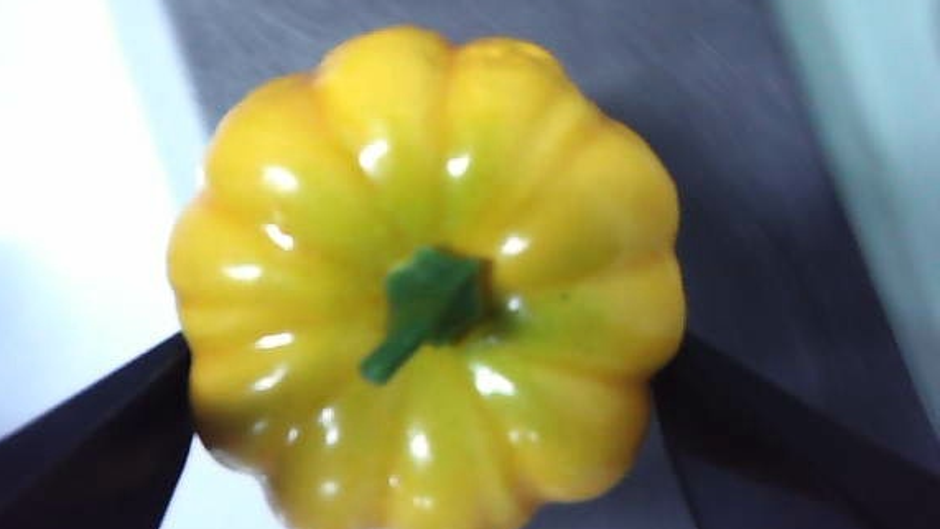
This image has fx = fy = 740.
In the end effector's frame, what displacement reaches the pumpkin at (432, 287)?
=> left: 0.0 cm, up: 2.4 cm, back: 2.2 cm
